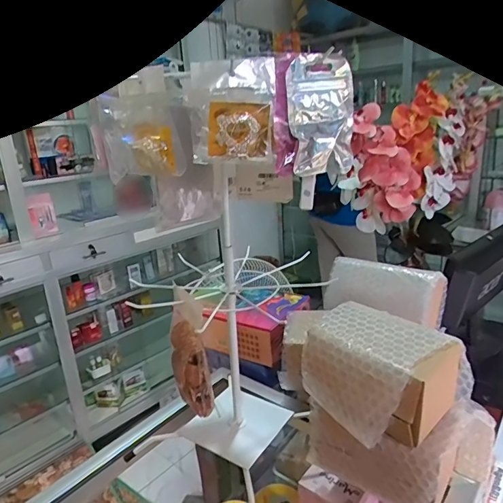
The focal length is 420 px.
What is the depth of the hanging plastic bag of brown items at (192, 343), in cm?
44.6
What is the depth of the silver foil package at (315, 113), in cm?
35.0
